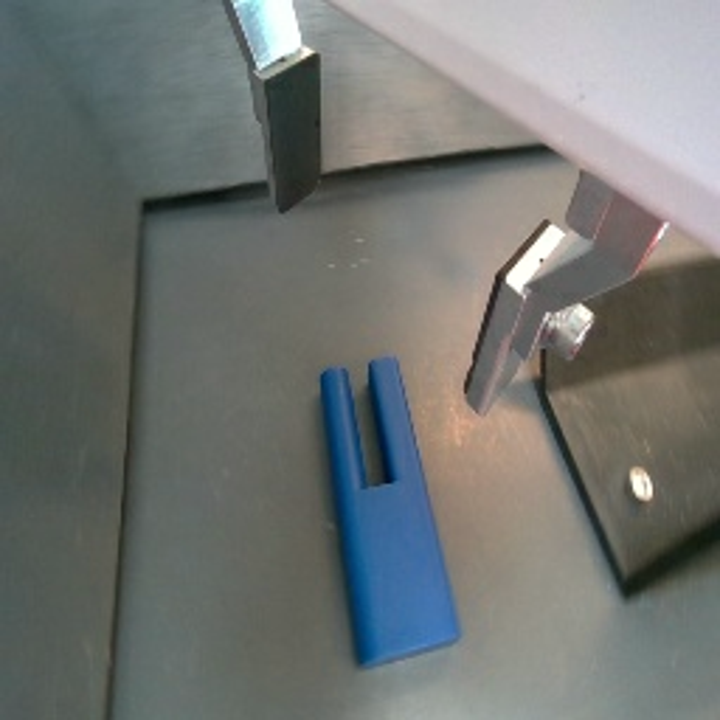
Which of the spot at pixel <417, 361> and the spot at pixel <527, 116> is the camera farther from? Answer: the spot at pixel <417, 361>
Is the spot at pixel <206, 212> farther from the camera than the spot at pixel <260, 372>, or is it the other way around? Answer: the spot at pixel <206, 212>
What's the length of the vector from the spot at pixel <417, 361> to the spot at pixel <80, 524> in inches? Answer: about 6.5 in
